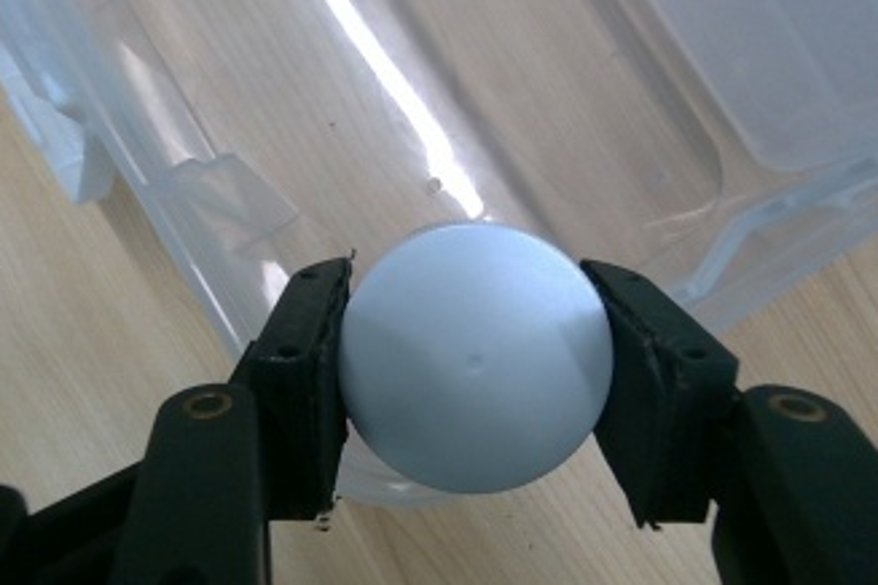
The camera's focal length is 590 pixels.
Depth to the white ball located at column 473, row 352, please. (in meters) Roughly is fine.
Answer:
The depth is 0.08 meters.
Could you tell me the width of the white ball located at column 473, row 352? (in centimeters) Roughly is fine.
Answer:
4 centimeters, roughly.
